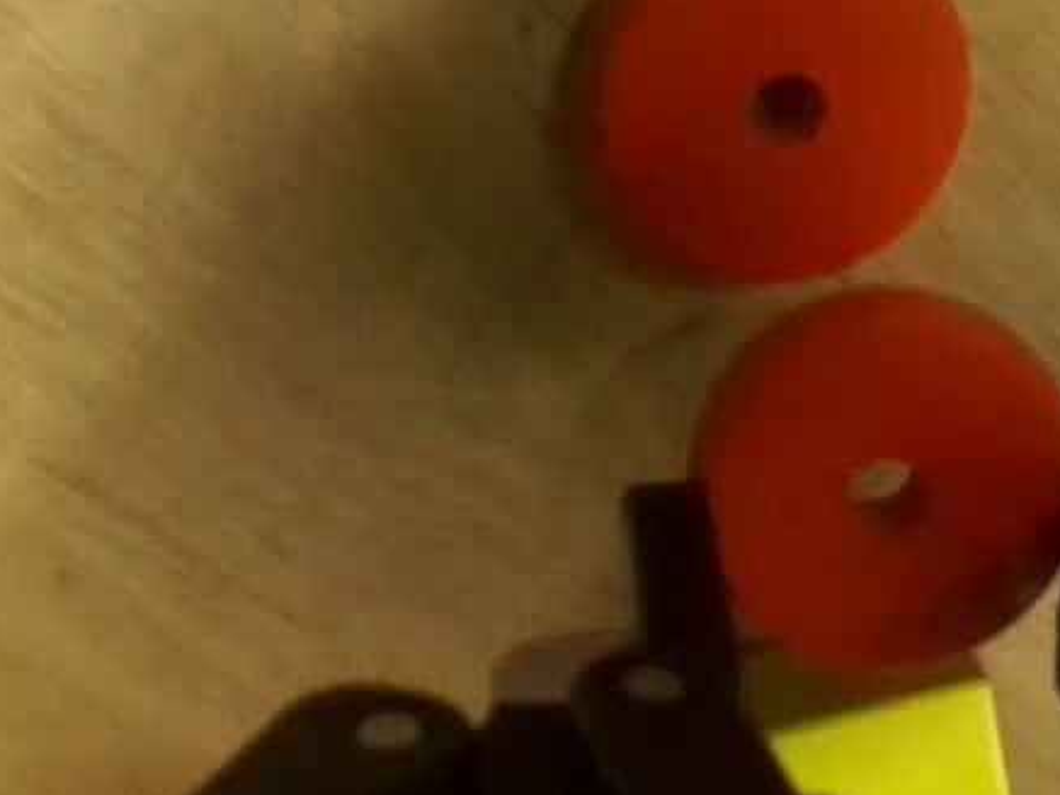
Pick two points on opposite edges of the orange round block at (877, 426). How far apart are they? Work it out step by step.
Real size ≈ 3.6 cm
Edge pixels: (837, 295), (947, 657)
Size in the image = √((947 - 837)² + (657 - 295)²) = 378 px
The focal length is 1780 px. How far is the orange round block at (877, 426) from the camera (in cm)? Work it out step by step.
Depth = focal length × real size / size in the image = 1780 × 3.6 / 378 = 17.0 cm
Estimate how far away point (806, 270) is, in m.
0.162
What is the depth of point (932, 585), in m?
0.165
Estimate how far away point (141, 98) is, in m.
0.172
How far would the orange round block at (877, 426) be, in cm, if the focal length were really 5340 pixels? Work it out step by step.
Depth = focal length × real size / size in the image = 5340 × 3.6 / 378 = 50.9 cm
